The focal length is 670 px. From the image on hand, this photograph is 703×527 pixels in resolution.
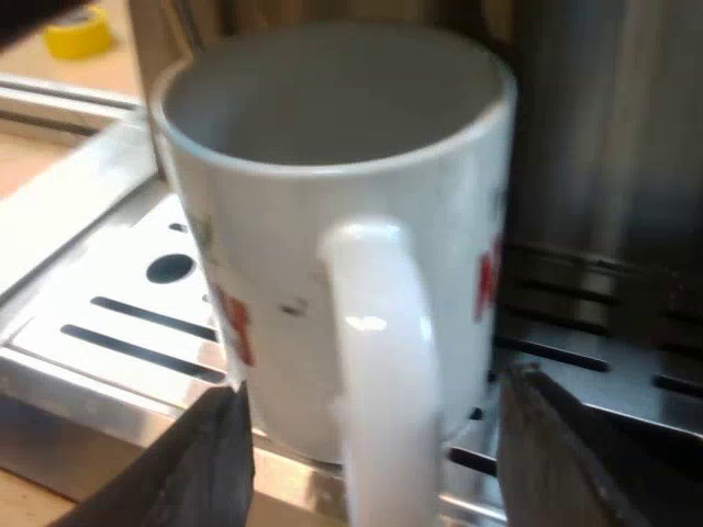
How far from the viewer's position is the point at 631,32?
0.625 ft

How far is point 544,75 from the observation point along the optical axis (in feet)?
0.689

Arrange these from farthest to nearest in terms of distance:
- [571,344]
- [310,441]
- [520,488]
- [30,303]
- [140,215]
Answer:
[140,215] > [30,303] > [571,344] > [310,441] > [520,488]

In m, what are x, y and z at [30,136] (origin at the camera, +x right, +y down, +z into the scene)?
(-0.229, -0.096, 0.469)

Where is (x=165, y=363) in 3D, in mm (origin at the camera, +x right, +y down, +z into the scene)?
(-65, 29, 222)

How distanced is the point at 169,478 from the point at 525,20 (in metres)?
0.171

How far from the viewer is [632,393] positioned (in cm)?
20.1

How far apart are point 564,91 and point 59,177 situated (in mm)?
237

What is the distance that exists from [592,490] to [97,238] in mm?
243

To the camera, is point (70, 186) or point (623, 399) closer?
point (623, 399)

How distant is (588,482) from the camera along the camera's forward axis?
0.089 metres

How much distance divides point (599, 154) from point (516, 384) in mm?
129

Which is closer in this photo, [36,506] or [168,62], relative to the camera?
[36,506]

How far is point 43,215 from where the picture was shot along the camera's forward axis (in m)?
0.299

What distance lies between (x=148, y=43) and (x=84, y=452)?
16.2 centimetres

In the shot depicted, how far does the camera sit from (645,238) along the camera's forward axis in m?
0.233

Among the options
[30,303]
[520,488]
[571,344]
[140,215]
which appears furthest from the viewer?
[140,215]

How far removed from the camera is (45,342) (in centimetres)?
23.1

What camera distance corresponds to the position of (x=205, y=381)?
21.5cm

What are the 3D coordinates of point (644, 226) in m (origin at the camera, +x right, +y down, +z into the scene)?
(0.096, -0.017, 0.230)

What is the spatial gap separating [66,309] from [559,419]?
0.197m

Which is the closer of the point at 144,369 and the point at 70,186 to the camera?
the point at 144,369

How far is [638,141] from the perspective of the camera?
21.1cm
